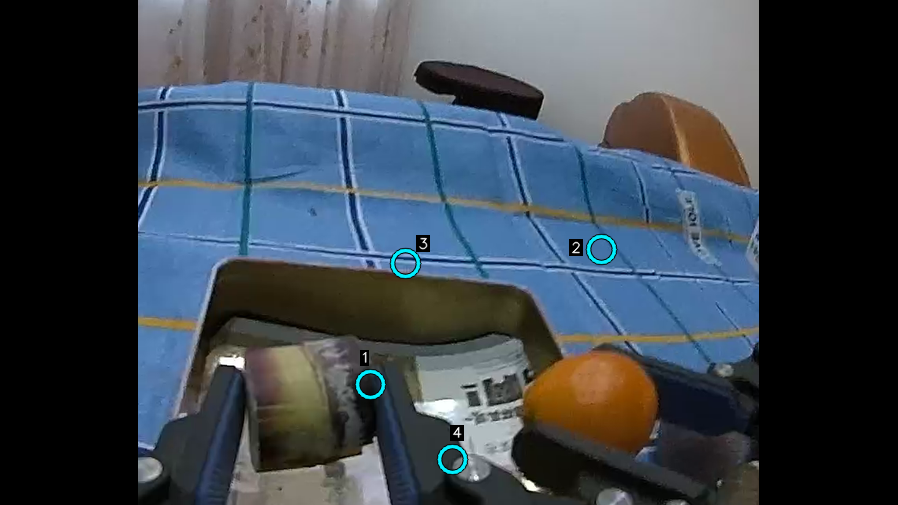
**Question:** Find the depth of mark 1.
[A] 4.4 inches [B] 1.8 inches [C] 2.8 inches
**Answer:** [A]

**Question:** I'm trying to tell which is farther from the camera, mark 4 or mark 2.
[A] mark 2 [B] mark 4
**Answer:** [A]

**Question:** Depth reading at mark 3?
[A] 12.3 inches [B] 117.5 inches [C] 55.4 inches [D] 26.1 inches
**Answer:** [A]

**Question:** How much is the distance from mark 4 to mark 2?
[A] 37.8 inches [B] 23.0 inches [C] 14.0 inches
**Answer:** [C]

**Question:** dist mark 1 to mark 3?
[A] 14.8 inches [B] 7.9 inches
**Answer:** [B]

